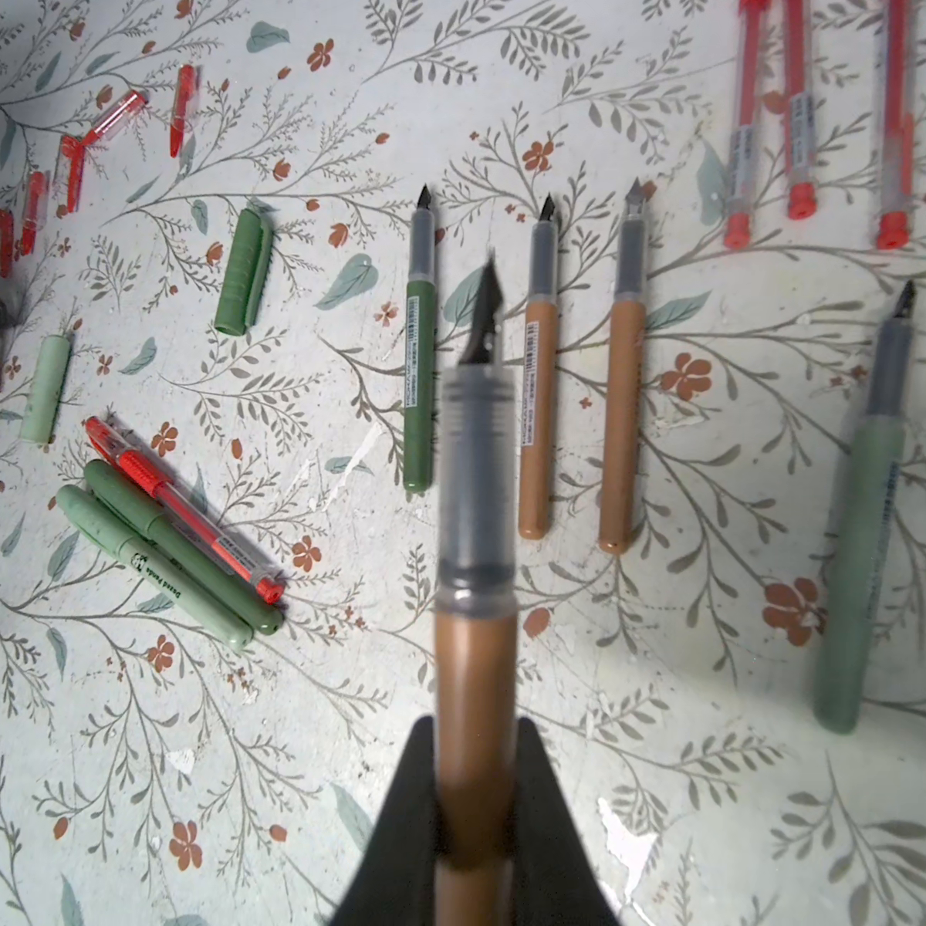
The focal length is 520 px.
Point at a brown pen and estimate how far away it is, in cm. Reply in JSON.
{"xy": [538, 393], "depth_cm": 18.6}
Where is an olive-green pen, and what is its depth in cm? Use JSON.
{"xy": [420, 275], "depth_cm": 21.1}
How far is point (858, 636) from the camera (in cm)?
14.1
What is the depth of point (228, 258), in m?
0.267
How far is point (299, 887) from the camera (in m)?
0.196
